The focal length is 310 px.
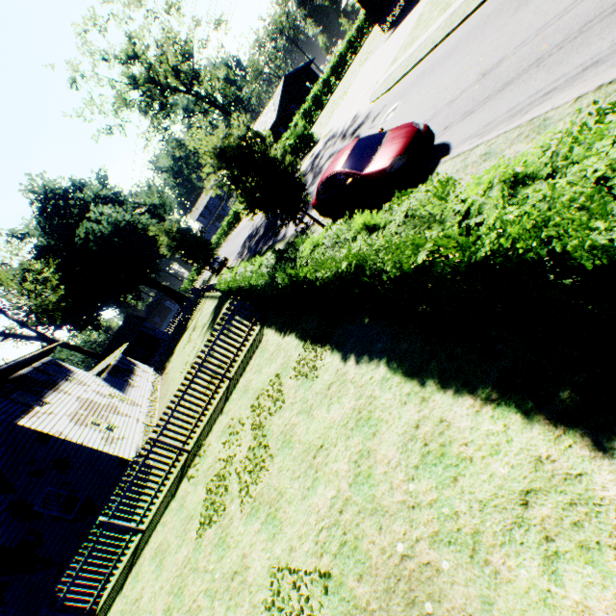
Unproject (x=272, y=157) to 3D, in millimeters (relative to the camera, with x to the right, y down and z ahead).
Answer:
(-1162, -4982, 10188)

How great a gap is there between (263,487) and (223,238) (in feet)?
218

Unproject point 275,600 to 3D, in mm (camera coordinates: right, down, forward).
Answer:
(-493, 4464, 4707)

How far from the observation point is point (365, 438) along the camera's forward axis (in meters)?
5.04

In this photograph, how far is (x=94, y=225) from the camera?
39.5 meters

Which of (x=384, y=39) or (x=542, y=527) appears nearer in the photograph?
(x=542, y=527)

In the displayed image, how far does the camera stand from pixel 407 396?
4.79m

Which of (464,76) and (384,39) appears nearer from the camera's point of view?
(464,76)

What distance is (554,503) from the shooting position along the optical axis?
2.80m

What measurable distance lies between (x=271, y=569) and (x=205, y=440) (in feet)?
22.2

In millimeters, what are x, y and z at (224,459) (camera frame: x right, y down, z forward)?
(-2424, 4414, 8969)

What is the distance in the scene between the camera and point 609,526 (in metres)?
2.47

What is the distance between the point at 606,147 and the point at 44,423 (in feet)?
63.5

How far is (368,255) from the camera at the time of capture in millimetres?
4477

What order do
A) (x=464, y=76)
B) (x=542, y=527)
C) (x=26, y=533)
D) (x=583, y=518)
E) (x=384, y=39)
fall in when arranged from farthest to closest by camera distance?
(x=384, y=39) > (x=26, y=533) > (x=464, y=76) > (x=542, y=527) > (x=583, y=518)

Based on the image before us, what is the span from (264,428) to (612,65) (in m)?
9.75

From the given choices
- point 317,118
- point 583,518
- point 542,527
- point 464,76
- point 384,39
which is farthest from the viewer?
point 317,118

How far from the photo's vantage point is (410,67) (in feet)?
48.6

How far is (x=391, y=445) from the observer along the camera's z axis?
4.56 metres

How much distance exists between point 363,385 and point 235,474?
4668mm

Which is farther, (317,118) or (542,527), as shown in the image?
(317,118)

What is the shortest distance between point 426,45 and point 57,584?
29.8m

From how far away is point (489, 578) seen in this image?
289 centimetres
